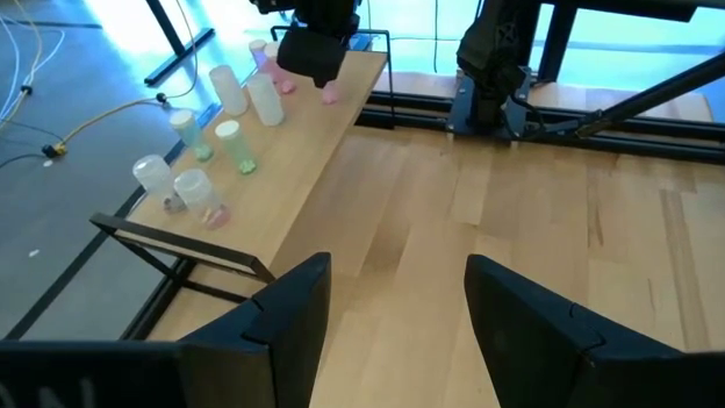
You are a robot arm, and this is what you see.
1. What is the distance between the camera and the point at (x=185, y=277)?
Approximately 21.3in.
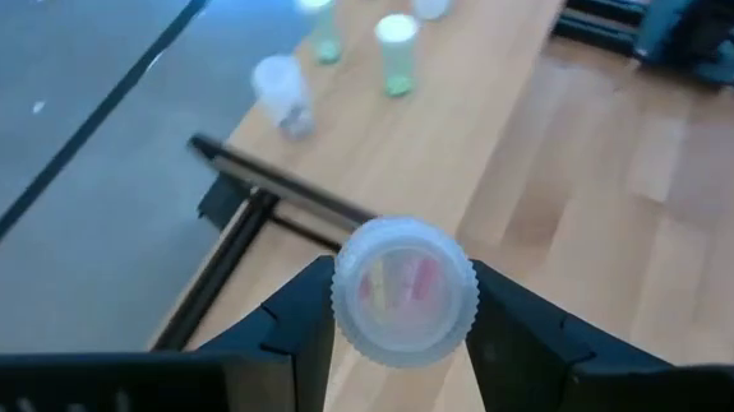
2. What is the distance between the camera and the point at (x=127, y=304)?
Approximately 51.2in.
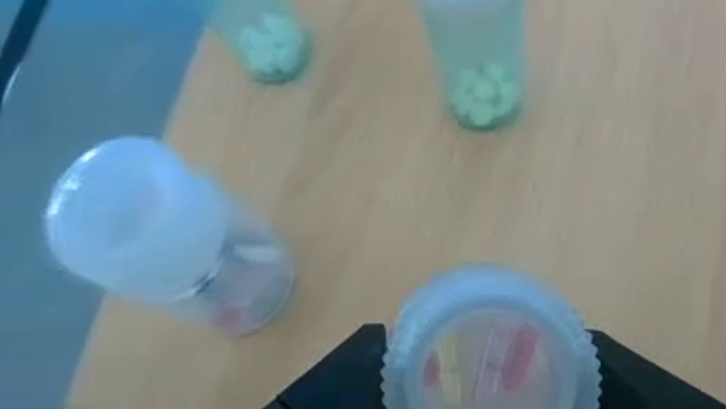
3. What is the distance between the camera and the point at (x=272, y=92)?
Approximately 8.2in.
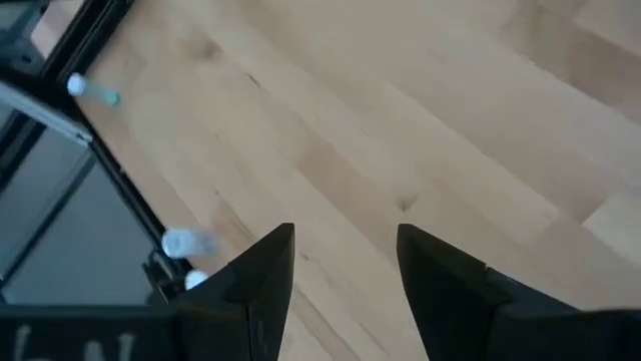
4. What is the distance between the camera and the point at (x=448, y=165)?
Approximately 12.7in.
